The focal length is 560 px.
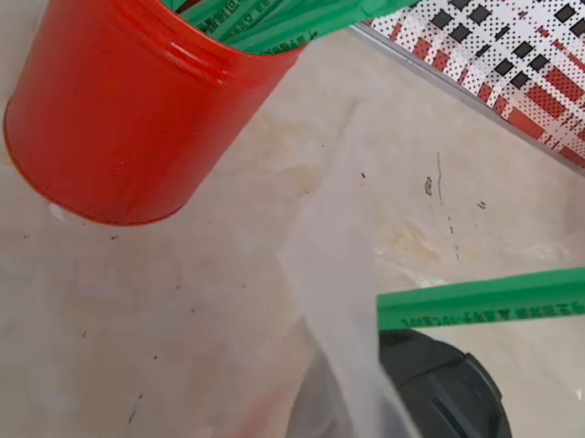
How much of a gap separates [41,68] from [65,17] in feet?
0.123

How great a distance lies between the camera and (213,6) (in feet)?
1.096

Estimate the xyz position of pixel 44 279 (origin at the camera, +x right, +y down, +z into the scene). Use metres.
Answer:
(-0.118, 0.029, 0.344)

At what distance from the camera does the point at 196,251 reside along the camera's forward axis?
392 millimetres

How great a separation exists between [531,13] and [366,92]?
0.780ft

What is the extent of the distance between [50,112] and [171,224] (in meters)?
0.093

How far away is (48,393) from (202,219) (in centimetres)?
13.0

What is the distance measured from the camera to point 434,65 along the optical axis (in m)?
0.687

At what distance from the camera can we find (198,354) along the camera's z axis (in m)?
0.361

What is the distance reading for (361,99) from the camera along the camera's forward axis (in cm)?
55.3

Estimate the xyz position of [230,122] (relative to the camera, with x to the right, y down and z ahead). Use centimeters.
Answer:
(-2.6, -4.6, 31.3)

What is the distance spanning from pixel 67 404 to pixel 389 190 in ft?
0.956

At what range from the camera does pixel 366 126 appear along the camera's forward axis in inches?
21.12

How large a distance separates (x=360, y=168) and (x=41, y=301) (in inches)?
10.16

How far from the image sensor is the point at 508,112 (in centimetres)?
73.4

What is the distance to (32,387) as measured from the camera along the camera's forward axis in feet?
1.043

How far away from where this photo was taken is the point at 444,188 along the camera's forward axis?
0.557 m

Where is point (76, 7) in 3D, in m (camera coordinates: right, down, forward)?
(-0.086, -0.086, 0.283)
